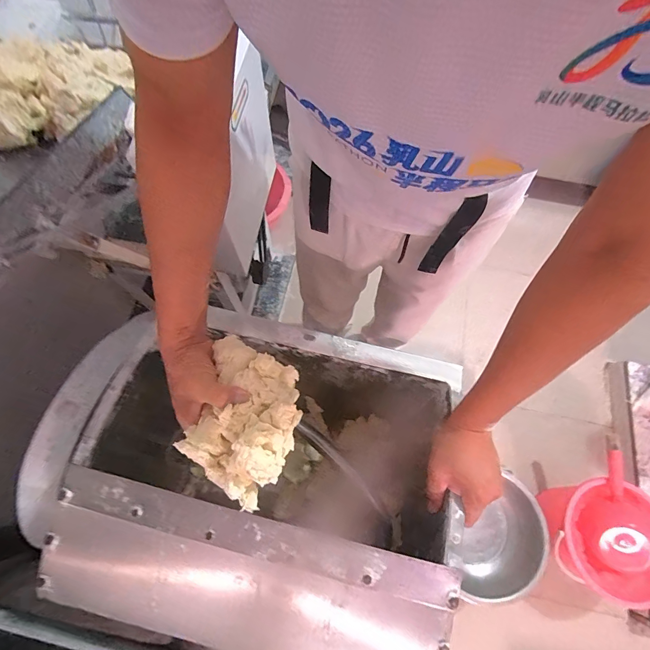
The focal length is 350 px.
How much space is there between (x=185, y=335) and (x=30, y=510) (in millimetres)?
404

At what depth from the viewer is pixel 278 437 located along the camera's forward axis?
1.180 feet

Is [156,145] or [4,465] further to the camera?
[4,465]

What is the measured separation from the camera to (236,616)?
1.404ft

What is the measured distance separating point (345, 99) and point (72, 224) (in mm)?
423

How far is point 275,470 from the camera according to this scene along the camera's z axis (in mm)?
358

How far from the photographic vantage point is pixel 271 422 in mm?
367

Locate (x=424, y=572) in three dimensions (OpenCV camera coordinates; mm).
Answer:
(117, 292, 414)

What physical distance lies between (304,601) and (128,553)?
8.82 inches

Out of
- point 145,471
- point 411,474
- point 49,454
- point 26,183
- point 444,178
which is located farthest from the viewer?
point 145,471

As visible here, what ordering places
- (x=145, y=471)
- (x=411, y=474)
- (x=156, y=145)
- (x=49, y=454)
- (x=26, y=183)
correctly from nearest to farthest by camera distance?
(x=156, y=145) < (x=26, y=183) < (x=49, y=454) < (x=411, y=474) < (x=145, y=471)

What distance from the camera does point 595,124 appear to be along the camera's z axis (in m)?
0.226

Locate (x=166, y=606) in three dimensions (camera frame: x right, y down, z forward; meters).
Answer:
(-0.197, 0.350, 0.436)

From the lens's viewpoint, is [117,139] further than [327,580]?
Yes

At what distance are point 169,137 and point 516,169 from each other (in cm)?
31.5

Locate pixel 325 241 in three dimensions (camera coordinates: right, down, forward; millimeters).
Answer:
(1, -156, 654)

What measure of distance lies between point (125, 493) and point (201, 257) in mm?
305

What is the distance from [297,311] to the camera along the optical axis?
5.127 feet

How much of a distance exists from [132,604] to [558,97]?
66.7 cm

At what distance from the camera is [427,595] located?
411 millimetres

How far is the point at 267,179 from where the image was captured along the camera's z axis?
0.928m

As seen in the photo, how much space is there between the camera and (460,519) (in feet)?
1.429

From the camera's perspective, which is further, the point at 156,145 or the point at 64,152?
the point at 64,152
